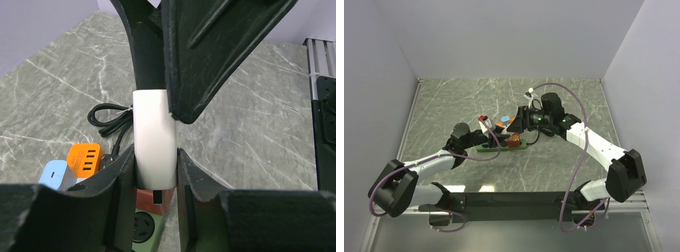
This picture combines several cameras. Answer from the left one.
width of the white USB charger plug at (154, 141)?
24mm.

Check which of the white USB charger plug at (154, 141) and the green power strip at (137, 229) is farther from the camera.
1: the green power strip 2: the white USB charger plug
1

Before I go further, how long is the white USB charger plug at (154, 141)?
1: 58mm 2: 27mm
1

